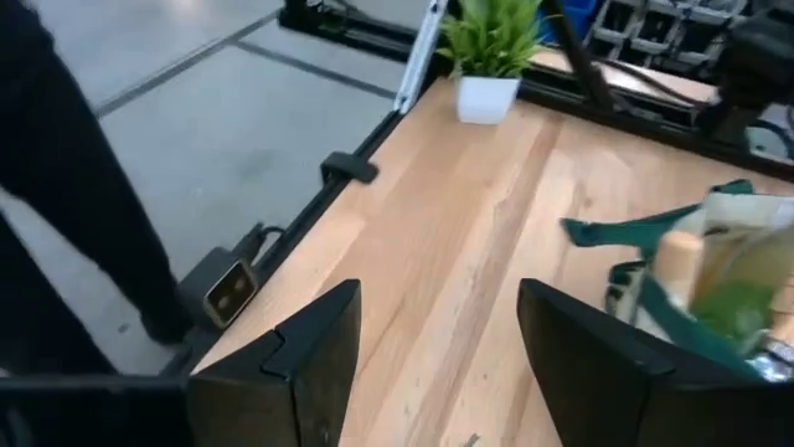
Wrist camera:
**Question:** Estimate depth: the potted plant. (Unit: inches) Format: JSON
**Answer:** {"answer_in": 16.3}

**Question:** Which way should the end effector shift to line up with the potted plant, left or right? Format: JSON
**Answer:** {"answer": "right"}

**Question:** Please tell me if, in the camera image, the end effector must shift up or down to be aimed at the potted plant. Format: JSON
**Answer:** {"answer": "up"}

